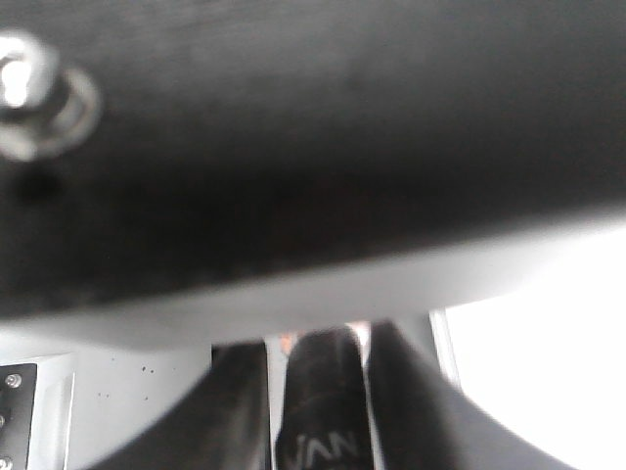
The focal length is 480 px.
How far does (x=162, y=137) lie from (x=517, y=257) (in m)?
0.05

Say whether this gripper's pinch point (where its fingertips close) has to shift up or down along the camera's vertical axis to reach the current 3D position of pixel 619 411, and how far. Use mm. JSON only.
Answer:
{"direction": "down", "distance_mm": 86}

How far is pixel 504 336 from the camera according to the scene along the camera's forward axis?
0.38 meters

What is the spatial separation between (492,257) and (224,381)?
0.05 m

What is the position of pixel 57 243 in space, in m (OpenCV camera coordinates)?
(-0.034, 0.003, 0.066)

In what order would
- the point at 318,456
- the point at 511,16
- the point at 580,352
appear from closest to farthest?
the point at 511,16, the point at 318,456, the point at 580,352

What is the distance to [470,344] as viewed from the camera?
405 millimetres

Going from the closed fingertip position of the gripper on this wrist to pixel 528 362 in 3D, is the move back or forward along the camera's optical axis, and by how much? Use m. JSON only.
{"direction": "forward", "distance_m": 0.244}

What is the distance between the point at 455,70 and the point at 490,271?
3.1 centimetres

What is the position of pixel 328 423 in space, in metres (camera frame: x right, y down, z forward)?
(0.003, 0.035, 0.086)

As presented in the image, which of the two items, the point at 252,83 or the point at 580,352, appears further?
the point at 580,352

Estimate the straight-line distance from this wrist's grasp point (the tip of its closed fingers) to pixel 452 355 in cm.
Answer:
33.6

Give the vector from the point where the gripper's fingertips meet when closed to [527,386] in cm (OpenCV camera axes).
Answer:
(15.8, 8.8, 24.2)

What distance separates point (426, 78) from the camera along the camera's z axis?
0.200 ft

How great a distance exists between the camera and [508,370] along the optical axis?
37.4cm

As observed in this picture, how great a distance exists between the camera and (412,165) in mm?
63

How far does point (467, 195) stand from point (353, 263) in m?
0.02

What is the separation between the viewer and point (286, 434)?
87 mm

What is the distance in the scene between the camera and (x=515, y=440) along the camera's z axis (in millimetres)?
67

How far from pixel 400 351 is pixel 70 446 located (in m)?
0.54

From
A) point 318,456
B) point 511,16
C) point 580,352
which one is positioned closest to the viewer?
point 511,16

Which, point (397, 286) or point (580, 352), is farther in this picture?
point (580, 352)

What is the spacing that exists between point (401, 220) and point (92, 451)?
0.60 m

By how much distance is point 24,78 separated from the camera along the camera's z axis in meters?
0.06

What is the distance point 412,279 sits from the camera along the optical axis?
7.2 centimetres

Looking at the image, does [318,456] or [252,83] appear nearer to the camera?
[252,83]

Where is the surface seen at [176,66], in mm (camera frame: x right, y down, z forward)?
(-17, -20, 61)
